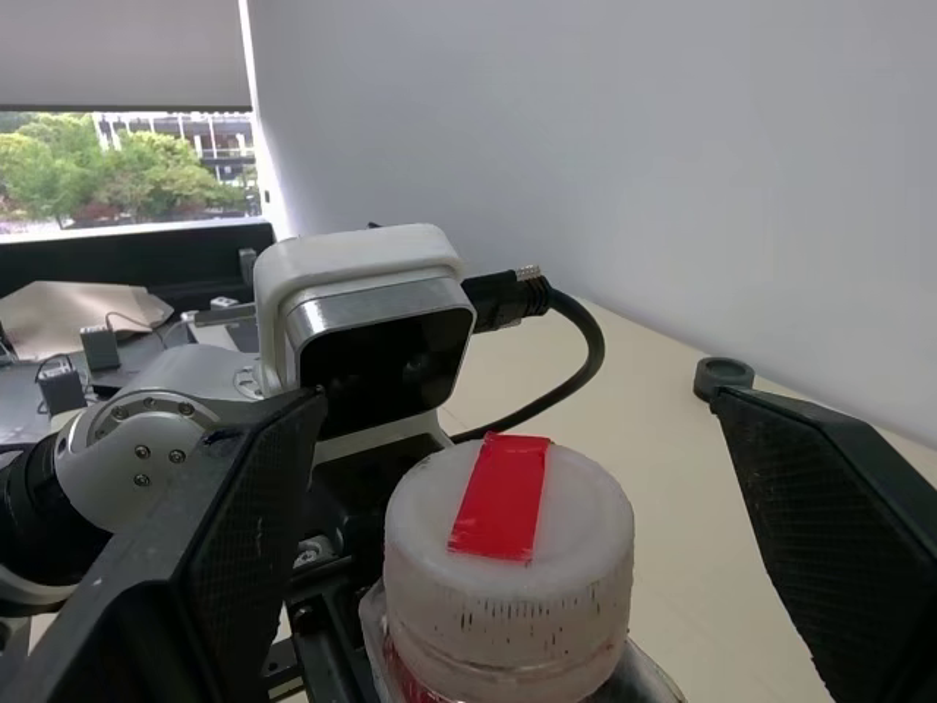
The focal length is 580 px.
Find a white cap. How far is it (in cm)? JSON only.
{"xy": [489, 630], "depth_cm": 7.1}
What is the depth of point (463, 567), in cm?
7.4
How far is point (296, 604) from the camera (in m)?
0.130
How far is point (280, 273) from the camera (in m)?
0.118
